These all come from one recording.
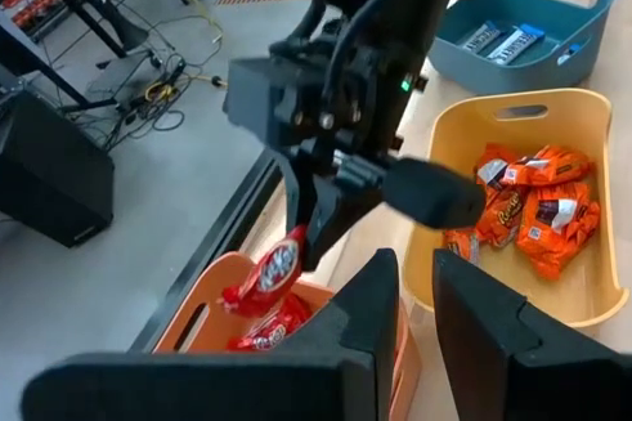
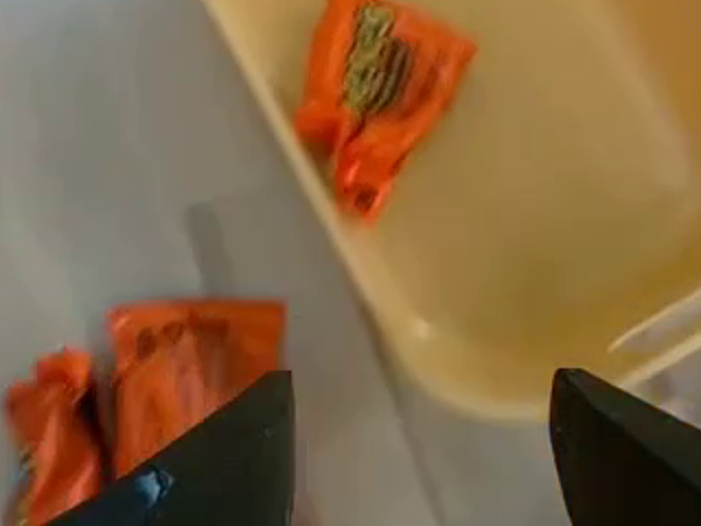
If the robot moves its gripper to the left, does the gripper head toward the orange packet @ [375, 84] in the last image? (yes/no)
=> Yes.
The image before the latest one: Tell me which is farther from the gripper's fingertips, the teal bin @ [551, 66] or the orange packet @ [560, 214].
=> The teal bin.
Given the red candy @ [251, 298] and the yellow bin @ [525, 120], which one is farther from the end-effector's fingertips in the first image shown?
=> The yellow bin.
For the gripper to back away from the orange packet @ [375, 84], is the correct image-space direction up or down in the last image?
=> Down.
